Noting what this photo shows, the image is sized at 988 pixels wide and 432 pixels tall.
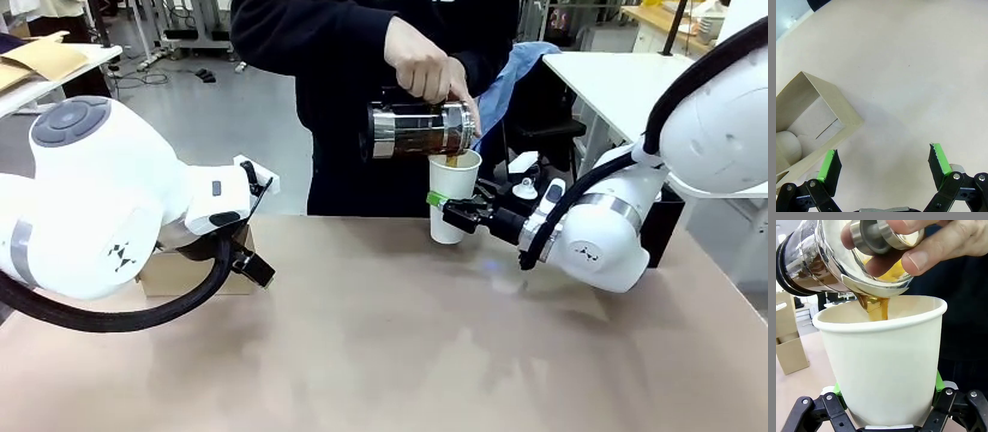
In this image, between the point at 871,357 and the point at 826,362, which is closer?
the point at 871,357

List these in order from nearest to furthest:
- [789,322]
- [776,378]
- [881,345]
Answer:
[881,345] < [776,378] < [789,322]

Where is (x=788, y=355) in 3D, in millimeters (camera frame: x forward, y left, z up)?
(388, 257, -80)

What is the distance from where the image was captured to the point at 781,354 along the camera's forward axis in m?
0.38

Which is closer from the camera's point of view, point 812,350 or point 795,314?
point 795,314

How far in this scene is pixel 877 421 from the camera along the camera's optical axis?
0.09 meters

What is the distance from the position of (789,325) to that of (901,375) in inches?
19.25

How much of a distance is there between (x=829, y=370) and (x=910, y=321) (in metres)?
0.39

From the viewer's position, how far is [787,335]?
46.4cm

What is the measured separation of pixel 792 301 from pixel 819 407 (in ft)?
1.55

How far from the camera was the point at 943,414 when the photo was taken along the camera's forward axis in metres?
0.08

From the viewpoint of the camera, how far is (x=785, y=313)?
443 mm

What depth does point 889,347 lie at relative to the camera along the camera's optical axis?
0.222ft

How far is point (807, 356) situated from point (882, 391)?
0.49 meters

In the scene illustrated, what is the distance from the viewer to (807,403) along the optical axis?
0.09 metres

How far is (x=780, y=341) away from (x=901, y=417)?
506 mm

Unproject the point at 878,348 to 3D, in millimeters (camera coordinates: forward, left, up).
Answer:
(68, 2, -9)

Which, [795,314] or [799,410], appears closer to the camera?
[799,410]

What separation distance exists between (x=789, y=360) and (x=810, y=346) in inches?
7.48

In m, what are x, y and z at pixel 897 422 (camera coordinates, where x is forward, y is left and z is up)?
(0.087, -0.009, -0.059)

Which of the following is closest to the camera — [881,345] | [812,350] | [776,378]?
[881,345]

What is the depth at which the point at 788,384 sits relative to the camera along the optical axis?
34.1 cm

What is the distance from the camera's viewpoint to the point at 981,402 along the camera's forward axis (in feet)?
0.25
